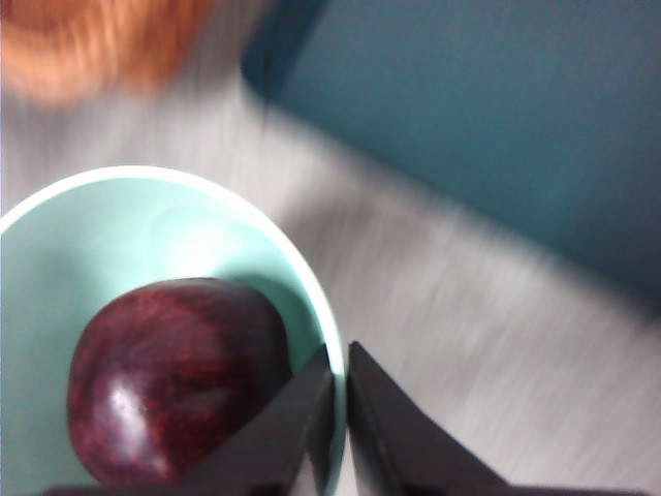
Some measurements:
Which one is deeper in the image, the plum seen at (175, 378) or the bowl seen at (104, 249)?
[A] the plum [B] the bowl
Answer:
B
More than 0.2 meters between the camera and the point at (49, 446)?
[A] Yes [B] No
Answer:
B
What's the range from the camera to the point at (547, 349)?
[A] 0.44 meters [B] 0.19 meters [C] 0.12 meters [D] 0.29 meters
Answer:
B
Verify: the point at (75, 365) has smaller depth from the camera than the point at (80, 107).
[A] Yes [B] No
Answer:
A
